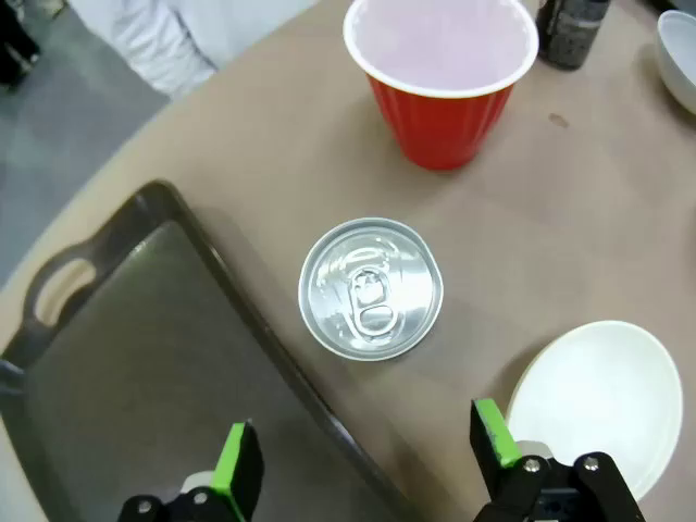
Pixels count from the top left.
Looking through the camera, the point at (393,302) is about 13cm away.
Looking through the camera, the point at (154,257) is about 28cm away.
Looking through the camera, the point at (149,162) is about 30cm away.
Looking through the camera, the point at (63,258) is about 26cm away.
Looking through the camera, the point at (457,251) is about 24cm away.
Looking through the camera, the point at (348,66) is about 29cm away.
